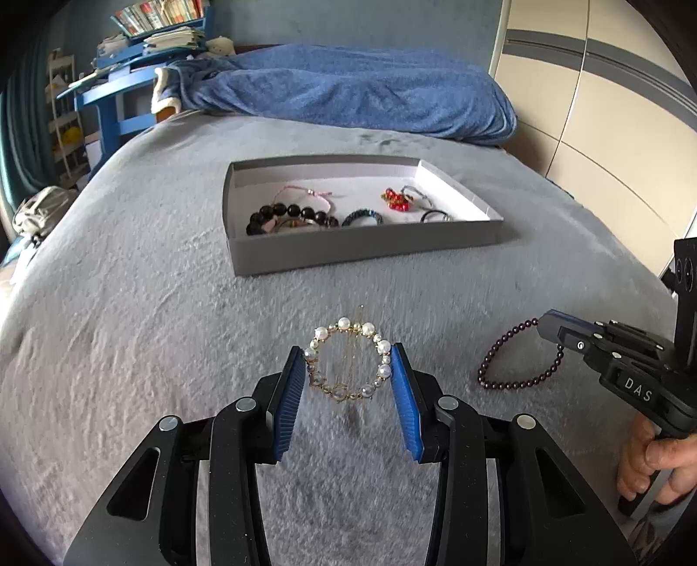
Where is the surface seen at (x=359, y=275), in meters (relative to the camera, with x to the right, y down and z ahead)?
(0.008, -0.010, 0.220)

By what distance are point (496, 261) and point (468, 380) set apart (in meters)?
0.167

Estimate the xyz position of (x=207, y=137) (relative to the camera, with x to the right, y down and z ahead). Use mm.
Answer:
(-335, -354, 497)

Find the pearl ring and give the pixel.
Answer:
(347,361)

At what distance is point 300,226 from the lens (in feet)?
0.850

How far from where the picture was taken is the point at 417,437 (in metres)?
0.069

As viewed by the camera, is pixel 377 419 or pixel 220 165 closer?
pixel 377 419

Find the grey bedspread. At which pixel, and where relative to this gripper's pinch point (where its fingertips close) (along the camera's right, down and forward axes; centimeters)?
(130, 327), offset (-16.1, -0.6, 1.7)

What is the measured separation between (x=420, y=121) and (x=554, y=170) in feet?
3.219

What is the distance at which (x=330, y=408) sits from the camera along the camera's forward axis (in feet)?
0.455

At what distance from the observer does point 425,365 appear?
0.166 metres

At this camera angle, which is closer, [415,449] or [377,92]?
[415,449]

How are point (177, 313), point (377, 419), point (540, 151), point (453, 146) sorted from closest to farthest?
1. point (377, 419)
2. point (177, 313)
3. point (453, 146)
4. point (540, 151)

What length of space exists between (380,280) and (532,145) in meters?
1.736

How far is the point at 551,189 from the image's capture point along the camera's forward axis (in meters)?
0.629

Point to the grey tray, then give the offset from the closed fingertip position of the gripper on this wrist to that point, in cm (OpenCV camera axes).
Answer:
(366, 250), offset (1.5, -6.6, 9.6)

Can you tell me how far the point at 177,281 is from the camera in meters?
0.186

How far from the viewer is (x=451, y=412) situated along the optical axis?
0.235 feet

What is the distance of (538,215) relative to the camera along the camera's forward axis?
42.4 cm

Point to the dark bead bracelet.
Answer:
(514, 361)

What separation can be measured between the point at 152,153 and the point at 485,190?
0.676 m
